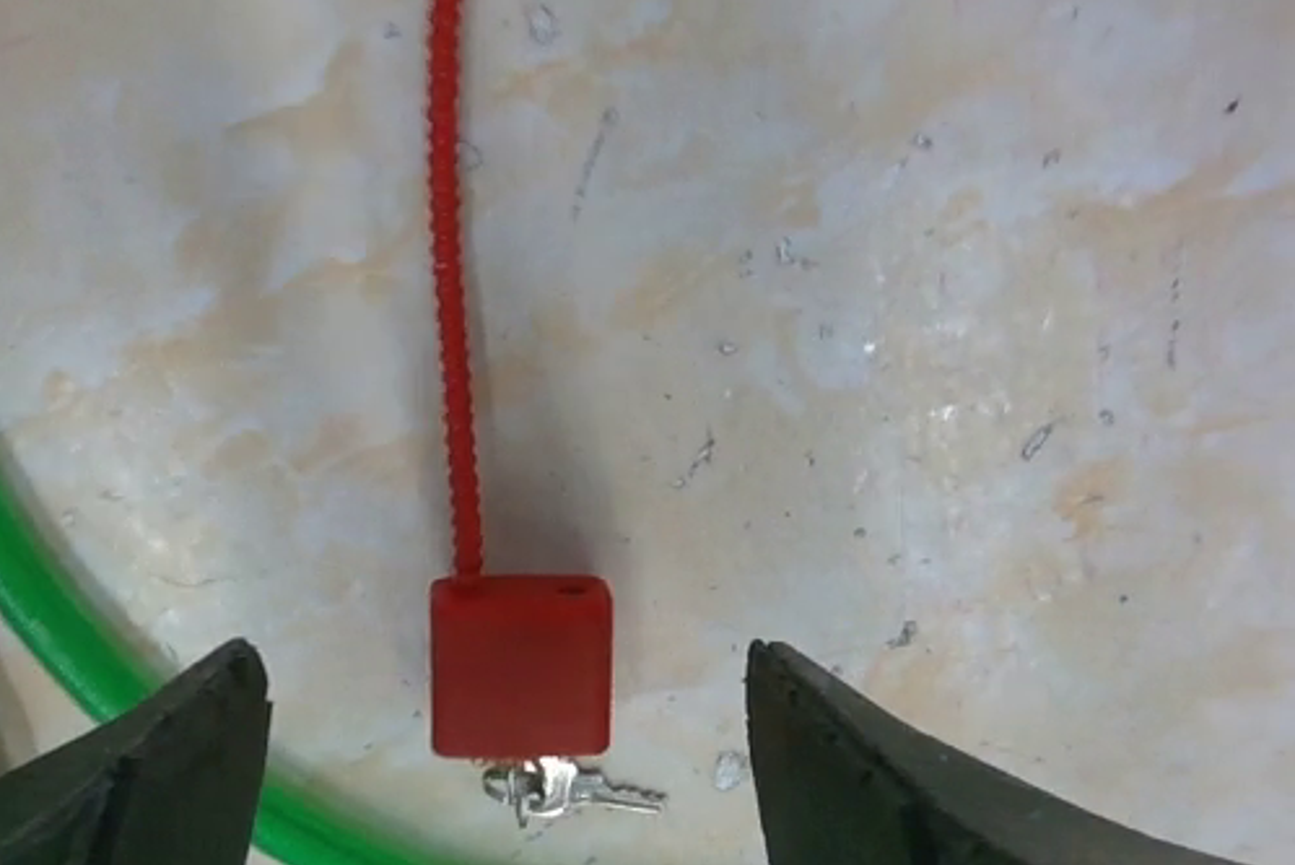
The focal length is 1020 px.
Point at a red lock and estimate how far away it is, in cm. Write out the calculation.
Location: (522, 642)
Edge pixels: (521, 577), (521, 759)
Size in the image = 759 − 577 = 182 px
Actual size ≈ 3.3 cm
Distance = focal length × actual size ÷ size in the image = 1020 × 3.3 ÷ 182 = 18.5 cm
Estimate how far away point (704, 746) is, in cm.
20.5
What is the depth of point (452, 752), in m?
0.186
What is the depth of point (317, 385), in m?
0.188
